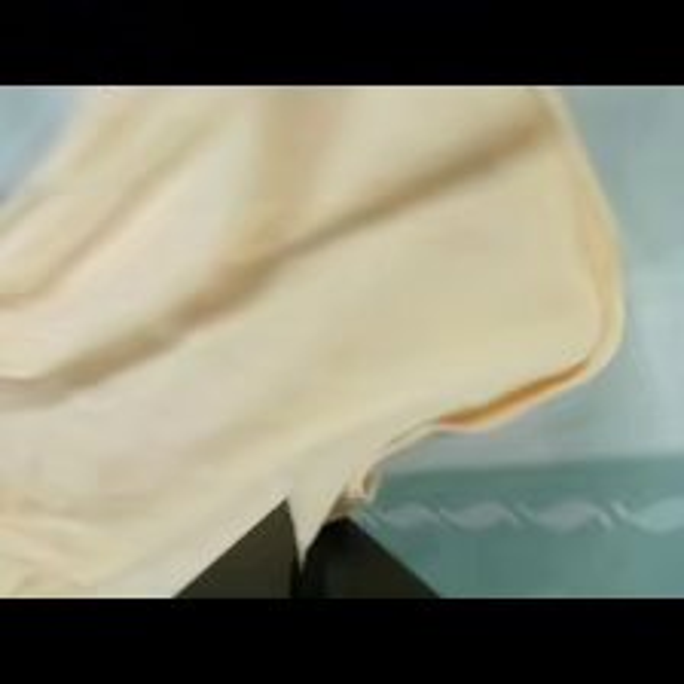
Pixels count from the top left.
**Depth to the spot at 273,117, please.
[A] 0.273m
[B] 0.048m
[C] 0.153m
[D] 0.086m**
[A] 0.273m

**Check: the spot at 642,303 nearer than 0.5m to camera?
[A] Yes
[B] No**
[A] Yes

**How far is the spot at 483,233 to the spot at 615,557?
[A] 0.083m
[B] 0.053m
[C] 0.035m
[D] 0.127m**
[D] 0.127m

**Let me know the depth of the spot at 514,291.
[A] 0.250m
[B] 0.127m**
[A] 0.250m

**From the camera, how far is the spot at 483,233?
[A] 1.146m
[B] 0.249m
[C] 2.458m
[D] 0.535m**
[B] 0.249m

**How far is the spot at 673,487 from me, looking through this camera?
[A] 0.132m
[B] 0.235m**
[B] 0.235m

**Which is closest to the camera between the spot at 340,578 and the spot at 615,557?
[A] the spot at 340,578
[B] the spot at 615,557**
[A] the spot at 340,578

